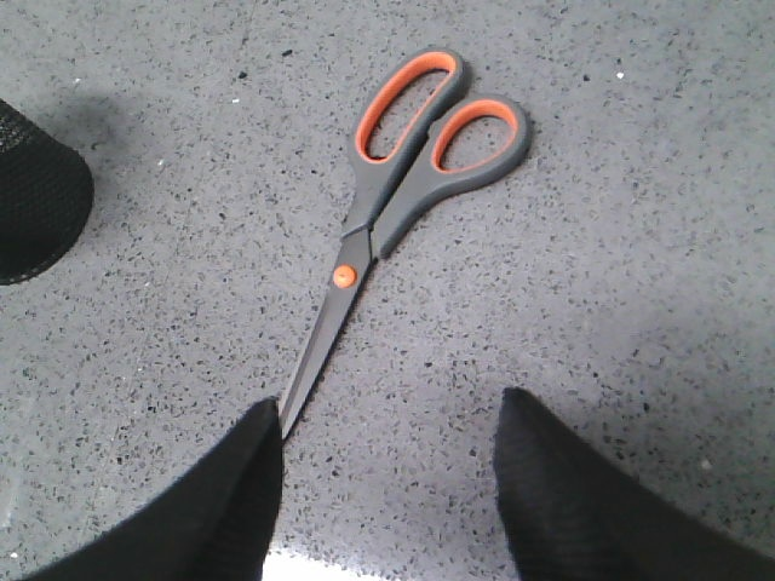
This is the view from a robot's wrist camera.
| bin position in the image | (36, 195) |
